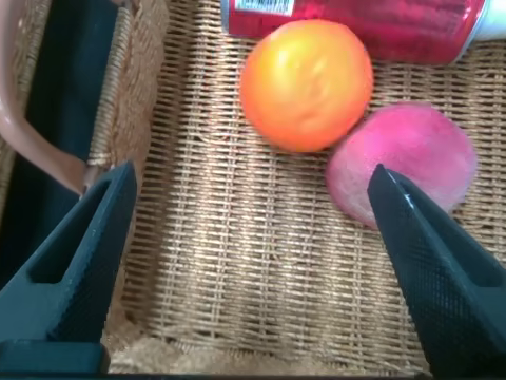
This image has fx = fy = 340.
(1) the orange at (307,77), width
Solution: 7.2 centimeters
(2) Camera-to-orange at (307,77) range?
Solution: 17.6 centimeters
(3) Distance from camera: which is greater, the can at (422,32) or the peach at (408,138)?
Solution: The can
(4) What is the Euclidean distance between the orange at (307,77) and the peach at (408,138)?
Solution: 5.9 centimeters
